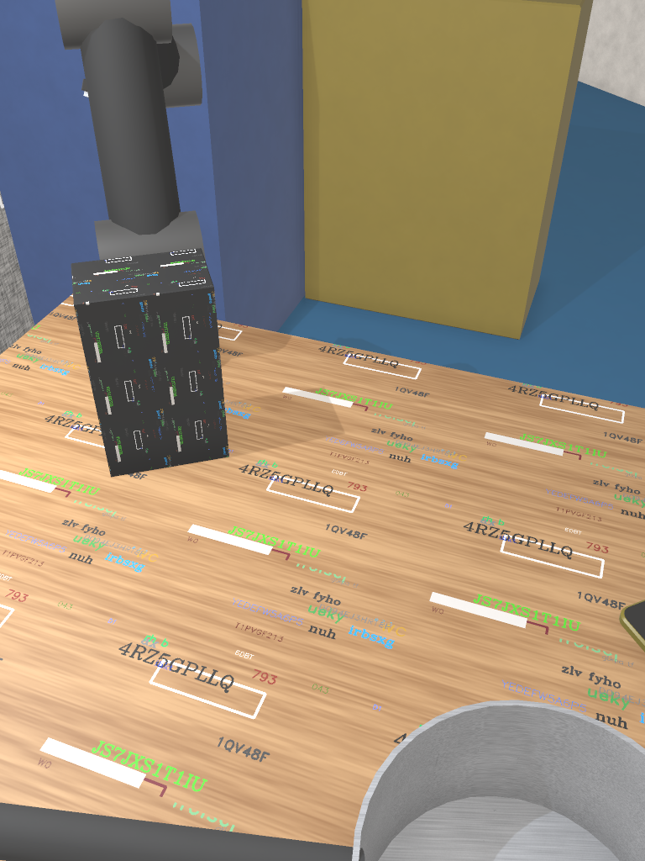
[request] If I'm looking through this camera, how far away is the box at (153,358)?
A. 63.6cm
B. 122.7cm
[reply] A.
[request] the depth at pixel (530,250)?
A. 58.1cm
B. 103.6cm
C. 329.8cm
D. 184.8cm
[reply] D.
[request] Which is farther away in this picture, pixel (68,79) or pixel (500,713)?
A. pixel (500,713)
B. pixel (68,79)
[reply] B.
